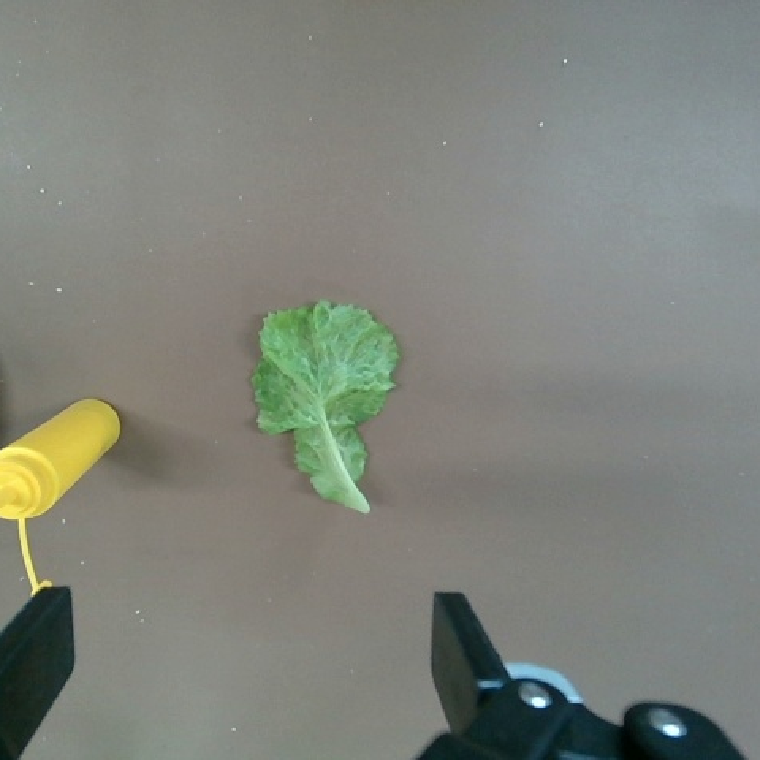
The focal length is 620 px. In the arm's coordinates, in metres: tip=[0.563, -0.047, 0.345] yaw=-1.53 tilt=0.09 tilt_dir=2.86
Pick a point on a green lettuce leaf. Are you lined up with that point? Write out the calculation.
Green lettuce leaf: at (320, 379)
Where the gripper would land: (291, 377)
Error right in the picture ≈ 0.023 m
Error up in the picture ≈ -0.001 m
Picture right, in the arm's axes = (cos(yaw), sin(yaw)) = (cos(-1.53), sin(-1.53)) = (0.041, -0.999)
Picture up, in the arm's axes = (-sin(yaw), cos(yaw)) = (0.999, 0.041)
Move = error right · picture right + error up · picture up = 0.023 · (0.041, -0.999) + (-0.001) · (0.999, 0.041) = (0.000, -0.023) m
New position = tip + move = (0.563, -0.047) + (0.000, -0.023) = (0.563, -0.070) m
Distance to move = √(0.000² + (-0.023)²) = 0.023 m
Lined up (within 0.02 m)? 0.023 ≥ 0.02, so no
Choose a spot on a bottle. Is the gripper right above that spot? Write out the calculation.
Bottle: at (29, 474)
Where the gripper would land: (291, 377)
Error right in the picture ≈ -0.157 m
Error up in the picture ≈ -0.035 m
Picture right, in the arm's axes = (cos(yaw), sin(yaw)) = (cos(-1.53), sin(-1.53)) = (0.041, -0.999)
Picture up, in the arm's axes = (-sin(yaw), cos(yaw)) = (0.999, 0.041)
Move = error right · picture right + error up · picture up = -0.157 · (0.041, -0.999) + (-0.035) · (0.999, 0.041) = (-0.041, 0.155) m
New position = tip + move = (0.563, -0.047) + (-0.041, 0.155) = (0.522, 0.108) m
Distance to move = √((-0.041)² + 0.155²) = 0.160 m
Lined up (within 0.02 m)? 0.160 ≥ 0.02, so no
